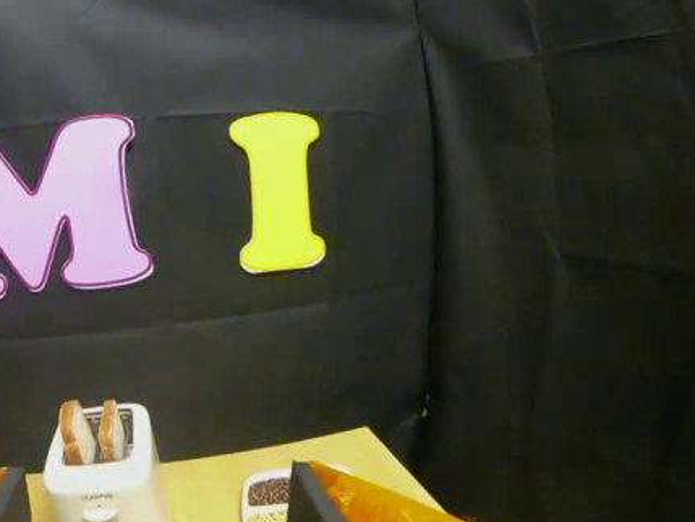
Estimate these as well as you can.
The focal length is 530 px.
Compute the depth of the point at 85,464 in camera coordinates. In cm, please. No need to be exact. 48 cm
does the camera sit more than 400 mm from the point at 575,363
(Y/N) Y
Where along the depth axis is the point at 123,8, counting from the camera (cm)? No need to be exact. 72 cm
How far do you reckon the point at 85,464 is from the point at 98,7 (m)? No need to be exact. 0.78 m
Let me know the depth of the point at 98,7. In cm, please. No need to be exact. 70 cm
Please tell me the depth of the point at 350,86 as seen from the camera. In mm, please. 922 mm
